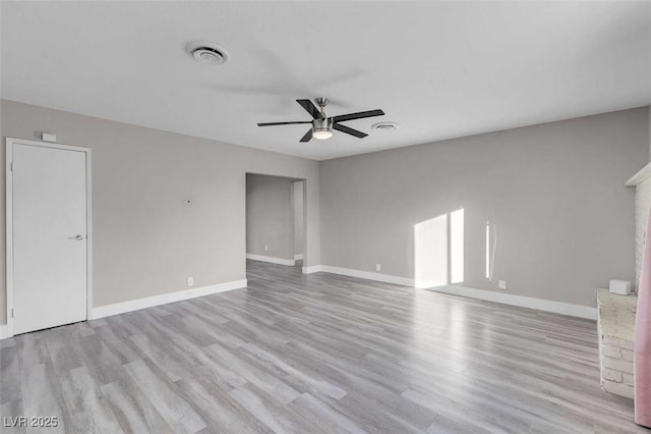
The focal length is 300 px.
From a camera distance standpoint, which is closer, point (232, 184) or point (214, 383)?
point (214, 383)

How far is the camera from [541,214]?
4.17 meters

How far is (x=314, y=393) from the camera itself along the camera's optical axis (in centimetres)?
224

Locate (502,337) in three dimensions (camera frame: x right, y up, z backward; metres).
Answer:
(1.93, -1.31, -3.24)

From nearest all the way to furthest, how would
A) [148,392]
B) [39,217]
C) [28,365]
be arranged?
[148,392], [28,365], [39,217]

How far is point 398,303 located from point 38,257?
15.4 ft

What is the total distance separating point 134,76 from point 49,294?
2.84 metres

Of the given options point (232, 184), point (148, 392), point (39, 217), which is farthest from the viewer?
point (232, 184)

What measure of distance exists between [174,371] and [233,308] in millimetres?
1727

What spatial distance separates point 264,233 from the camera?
8.62 m

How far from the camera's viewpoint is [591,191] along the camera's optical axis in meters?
3.81

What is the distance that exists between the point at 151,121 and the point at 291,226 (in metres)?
4.34

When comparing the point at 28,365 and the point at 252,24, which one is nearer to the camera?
the point at 252,24

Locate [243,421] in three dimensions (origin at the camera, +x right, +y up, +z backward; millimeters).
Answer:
(-538, -1339, -1950)

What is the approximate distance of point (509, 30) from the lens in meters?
2.05

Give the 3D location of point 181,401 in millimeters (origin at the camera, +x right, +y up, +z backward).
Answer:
(-1040, -1334, -2146)

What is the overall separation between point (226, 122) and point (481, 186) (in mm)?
3986

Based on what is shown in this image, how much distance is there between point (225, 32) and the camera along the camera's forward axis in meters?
2.07

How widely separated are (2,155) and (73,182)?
66 cm

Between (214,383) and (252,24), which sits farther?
(214,383)

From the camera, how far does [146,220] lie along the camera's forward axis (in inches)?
172

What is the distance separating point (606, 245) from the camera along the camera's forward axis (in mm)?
3709

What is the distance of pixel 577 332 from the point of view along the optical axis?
3367 mm
